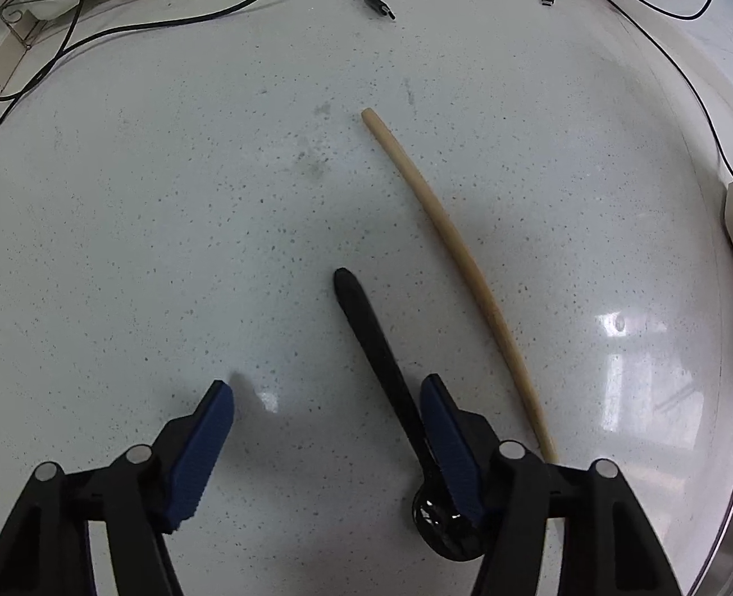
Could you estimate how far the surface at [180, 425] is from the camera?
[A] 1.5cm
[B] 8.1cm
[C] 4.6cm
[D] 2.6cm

[B]

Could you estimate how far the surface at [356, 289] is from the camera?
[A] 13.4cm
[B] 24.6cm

[A]

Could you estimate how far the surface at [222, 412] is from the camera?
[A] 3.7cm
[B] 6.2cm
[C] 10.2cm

[C]

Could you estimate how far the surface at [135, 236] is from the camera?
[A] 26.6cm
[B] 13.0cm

[B]

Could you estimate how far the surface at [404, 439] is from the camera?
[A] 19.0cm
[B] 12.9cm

[B]

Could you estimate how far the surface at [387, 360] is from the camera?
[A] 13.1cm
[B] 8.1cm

[A]

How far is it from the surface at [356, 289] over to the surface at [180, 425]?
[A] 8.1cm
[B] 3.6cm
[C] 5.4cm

[A]

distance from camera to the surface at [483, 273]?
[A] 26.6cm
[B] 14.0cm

[B]

